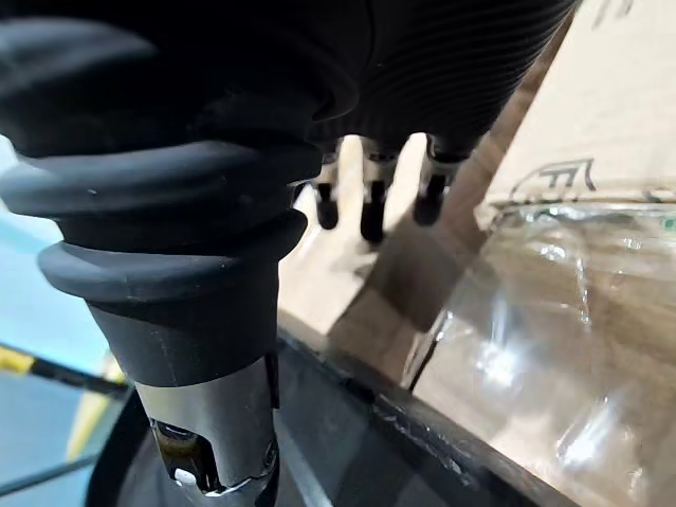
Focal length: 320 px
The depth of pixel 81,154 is 0.061 metres.
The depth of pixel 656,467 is 0.127 metres.
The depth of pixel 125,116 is 0.056 metres.
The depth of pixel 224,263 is 0.067 metres.
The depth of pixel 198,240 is 0.064 metres.
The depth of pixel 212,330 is 0.080 metres.
